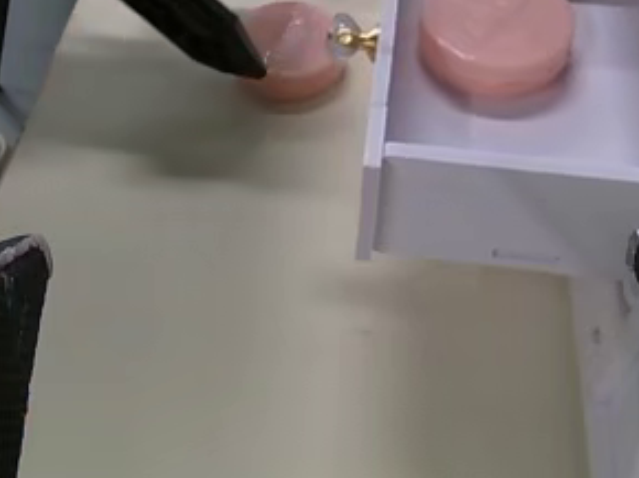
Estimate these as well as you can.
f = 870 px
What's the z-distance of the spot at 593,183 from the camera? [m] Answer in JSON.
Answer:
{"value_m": 0.232}
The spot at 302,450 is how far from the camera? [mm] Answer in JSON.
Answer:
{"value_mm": 308}
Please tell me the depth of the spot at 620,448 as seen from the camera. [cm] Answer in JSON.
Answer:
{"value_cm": 28.1}
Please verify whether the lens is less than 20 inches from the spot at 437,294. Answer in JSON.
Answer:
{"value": true}
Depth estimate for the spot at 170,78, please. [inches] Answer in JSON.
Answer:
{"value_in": 16.1}
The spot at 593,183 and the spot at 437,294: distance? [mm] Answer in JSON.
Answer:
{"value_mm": 123}
